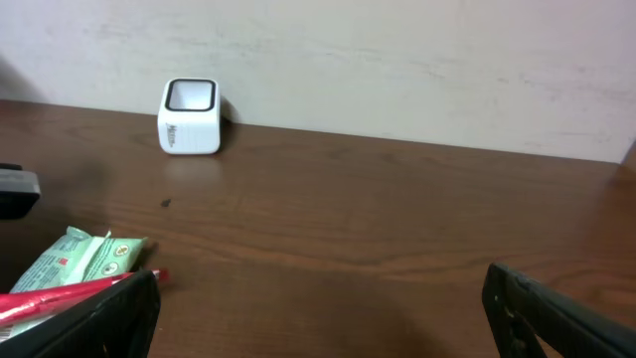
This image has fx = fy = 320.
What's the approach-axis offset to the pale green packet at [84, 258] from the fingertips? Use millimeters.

Approx. 145 millimeters.

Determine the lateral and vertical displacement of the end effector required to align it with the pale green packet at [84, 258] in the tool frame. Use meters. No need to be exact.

Go 0.20 meters left and 0.10 meters down.

